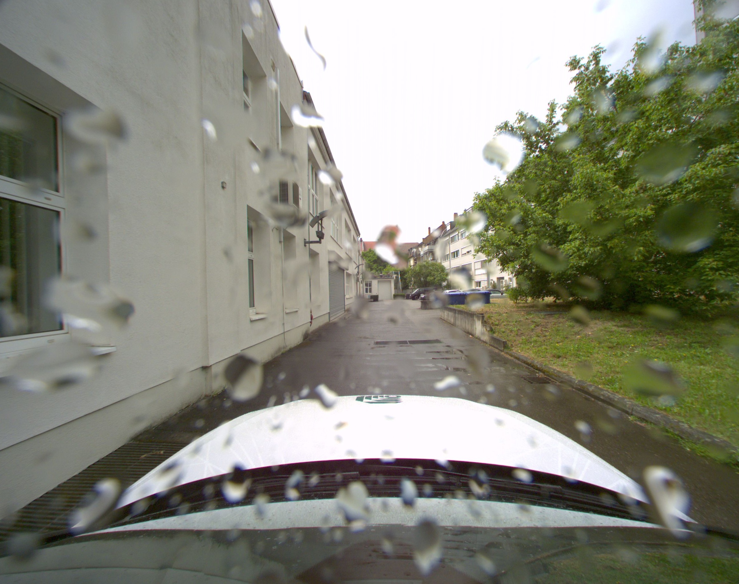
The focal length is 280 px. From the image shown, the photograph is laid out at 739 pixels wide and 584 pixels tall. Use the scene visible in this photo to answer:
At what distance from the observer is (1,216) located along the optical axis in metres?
2.22

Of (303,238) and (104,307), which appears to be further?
(303,238)

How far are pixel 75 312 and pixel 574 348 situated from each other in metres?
7.97

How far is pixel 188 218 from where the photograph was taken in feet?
12.5

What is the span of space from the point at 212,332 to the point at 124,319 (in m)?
1.30

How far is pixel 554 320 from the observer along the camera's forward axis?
769 cm

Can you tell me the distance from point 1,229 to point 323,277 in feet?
36.7

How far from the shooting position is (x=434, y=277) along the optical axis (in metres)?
56.9

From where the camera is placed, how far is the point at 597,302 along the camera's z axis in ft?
27.9

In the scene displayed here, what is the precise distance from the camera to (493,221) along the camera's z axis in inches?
420

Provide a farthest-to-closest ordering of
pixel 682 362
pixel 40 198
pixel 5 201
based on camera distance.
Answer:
pixel 682 362 > pixel 40 198 > pixel 5 201

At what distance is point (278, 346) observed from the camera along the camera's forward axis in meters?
6.97

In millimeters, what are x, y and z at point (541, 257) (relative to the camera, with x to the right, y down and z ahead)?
(5215, -1006, 8642)

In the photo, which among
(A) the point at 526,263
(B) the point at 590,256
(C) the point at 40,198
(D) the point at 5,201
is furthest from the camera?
(A) the point at 526,263

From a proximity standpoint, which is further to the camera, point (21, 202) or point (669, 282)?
point (669, 282)

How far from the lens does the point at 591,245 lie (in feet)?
22.3

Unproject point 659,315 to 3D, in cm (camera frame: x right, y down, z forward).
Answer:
(715, 62, 694)

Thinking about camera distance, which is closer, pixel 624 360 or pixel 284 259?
pixel 624 360

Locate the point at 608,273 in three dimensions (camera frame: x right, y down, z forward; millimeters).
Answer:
(6206, -456, 7340)

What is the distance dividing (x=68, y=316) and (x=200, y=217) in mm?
1925

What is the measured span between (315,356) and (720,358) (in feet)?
25.5

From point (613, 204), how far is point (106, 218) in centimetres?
836

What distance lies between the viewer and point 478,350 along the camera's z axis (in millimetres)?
7397
